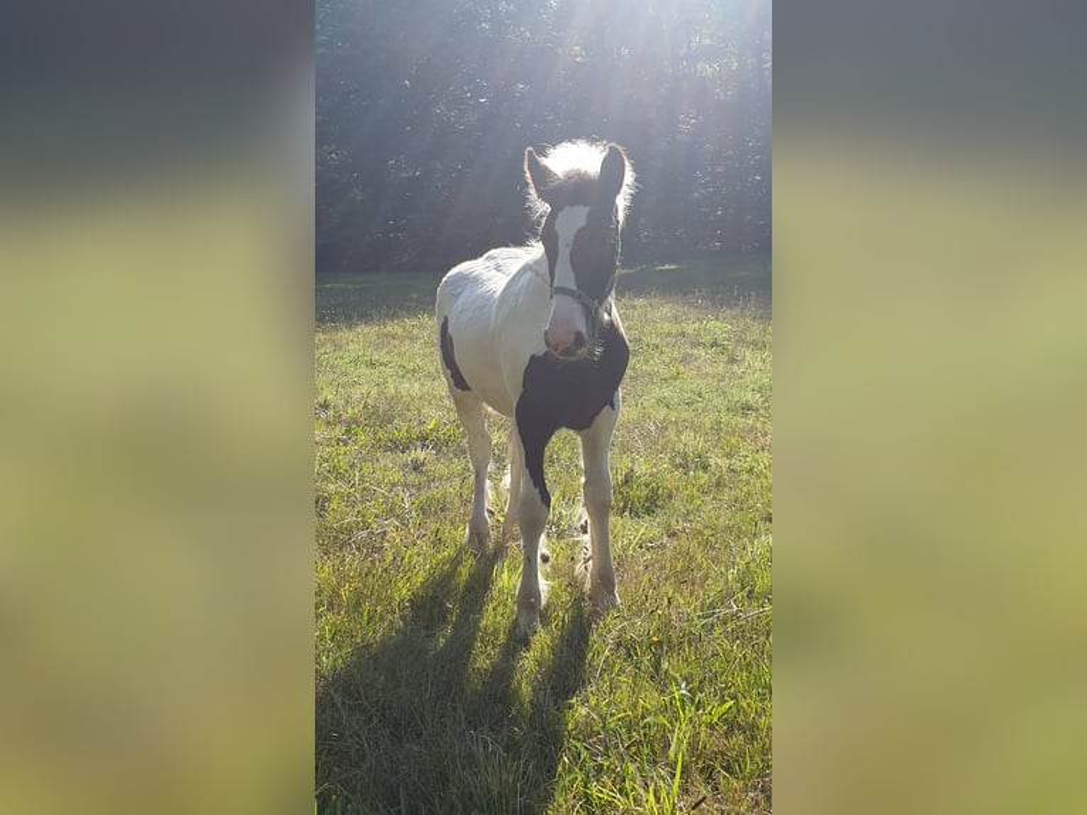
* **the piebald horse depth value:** 2.49 meters.
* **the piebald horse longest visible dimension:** 1.25 meters.
